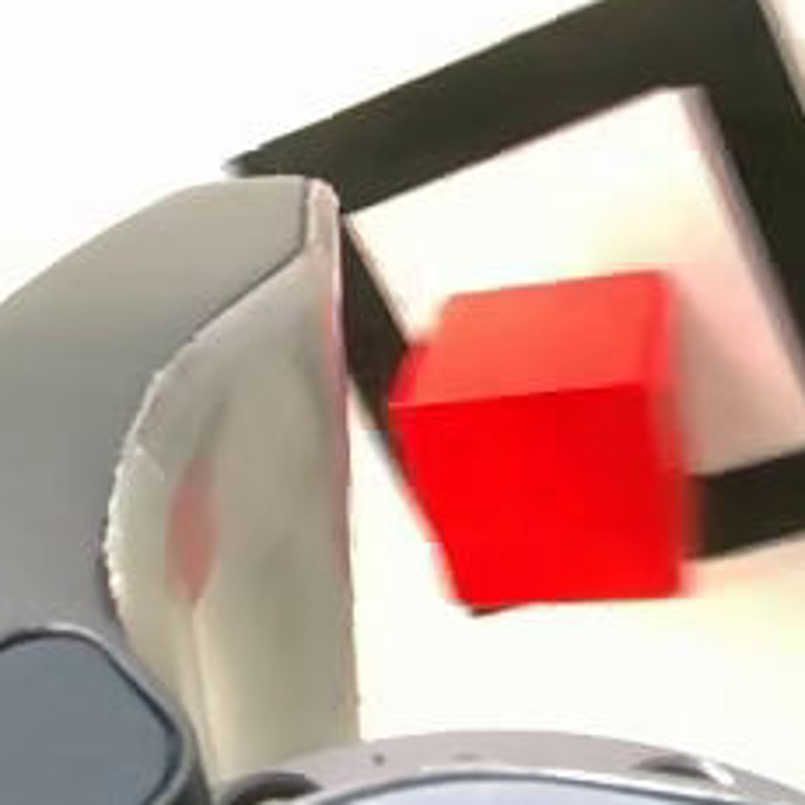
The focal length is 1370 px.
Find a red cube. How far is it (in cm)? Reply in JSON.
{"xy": [537, 404], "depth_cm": 20.6}
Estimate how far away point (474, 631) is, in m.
0.28
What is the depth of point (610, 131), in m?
0.23
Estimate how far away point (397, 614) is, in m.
0.28
